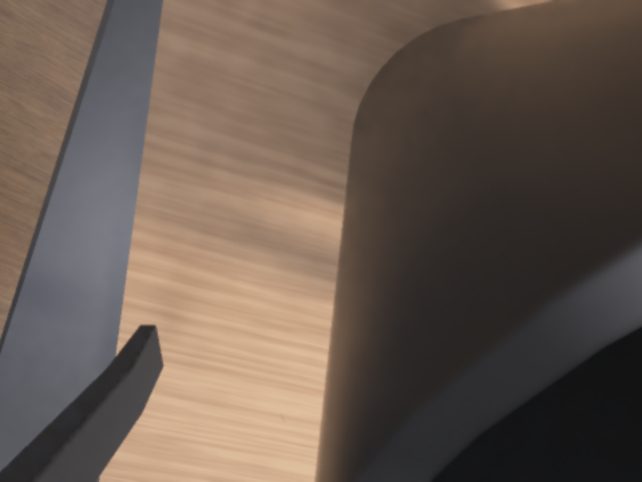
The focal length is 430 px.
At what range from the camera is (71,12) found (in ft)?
2.291

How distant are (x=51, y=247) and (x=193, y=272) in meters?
0.039

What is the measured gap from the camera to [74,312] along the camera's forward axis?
127 millimetres

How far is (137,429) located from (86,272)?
0.223ft

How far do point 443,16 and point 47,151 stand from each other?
93.1cm

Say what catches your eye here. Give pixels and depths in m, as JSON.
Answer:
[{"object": "cup", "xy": [541, 252], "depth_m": 0.016}]

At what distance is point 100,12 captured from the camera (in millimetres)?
700

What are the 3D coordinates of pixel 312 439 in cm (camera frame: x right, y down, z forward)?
(-0.3, 7.4, 15.9)

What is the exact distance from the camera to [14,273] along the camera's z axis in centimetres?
96.4

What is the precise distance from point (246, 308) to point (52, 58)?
0.828m

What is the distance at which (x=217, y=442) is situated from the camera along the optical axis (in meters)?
0.158

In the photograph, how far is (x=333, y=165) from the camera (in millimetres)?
103

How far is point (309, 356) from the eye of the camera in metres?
0.136

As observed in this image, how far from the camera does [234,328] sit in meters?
0.129

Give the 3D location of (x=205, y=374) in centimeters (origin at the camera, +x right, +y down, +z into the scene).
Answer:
(-3.8, 4.4, 13.9)
